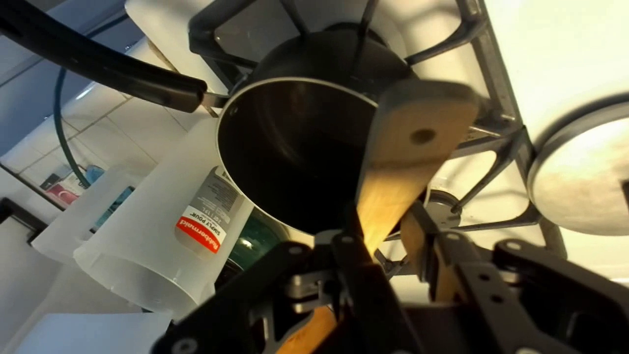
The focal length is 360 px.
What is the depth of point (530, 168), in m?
0.362
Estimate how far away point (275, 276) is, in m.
0.106
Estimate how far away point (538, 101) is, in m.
0.329
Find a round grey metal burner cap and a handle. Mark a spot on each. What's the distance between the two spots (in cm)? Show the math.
Round grey metal burner cap: pixel (442, 200), depth ≈ 45.4 cm
Handle: pixel (169, 89), depth ≈ 26.7 cm
Gap across the image ≈ 28.4 cm
Depth gap = 45.4 - 26.7 = 18.7 cm
Distance = √(gap across the image² + depth gap²) = √(28.4² + 18.7²) = 34.0 cm
